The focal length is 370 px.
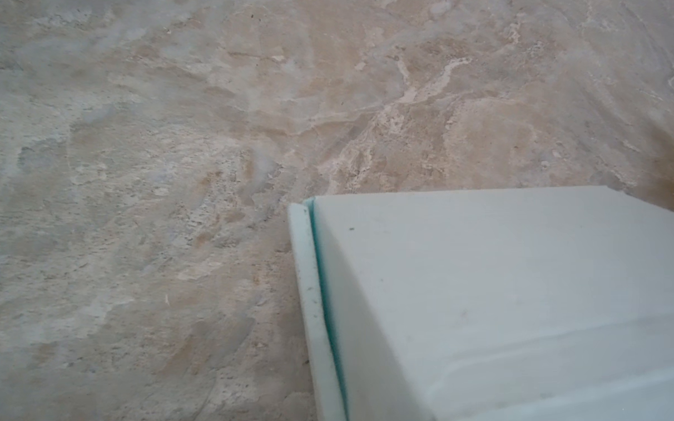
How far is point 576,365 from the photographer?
0.183 feet

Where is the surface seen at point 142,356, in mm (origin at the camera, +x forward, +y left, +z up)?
(139, 70, -51)

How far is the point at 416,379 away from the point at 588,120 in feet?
1.002

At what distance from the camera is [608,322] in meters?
0.066

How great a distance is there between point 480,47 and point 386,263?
0.289m

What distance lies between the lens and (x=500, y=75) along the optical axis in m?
0.302

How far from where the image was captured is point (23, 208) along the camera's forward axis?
173mm

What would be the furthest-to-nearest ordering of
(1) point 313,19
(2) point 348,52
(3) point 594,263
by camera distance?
(1) point 313,19 → (2) point 348,52 → (3) point 594,263

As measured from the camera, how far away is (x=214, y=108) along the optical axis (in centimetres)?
22.8

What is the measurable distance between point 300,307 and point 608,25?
445mm

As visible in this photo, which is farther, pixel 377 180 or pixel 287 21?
pixel 287 21

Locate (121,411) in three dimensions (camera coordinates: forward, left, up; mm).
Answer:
(127, 73, -64)

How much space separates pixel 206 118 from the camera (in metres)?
0.222

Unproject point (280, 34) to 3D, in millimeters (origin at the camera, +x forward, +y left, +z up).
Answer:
(285, 36, 110)

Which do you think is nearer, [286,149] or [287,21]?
[286,149]

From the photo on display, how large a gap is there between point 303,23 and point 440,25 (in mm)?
118

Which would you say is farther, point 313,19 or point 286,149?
point 313,19

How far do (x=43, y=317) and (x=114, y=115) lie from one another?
10.6 centimetres

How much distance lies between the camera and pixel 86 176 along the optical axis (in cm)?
18.8

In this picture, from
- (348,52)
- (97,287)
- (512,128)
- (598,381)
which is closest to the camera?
(598,381)

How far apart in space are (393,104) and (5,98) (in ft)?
0.664

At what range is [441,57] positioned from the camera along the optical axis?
30.2 centimetres

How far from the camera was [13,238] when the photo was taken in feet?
0.538
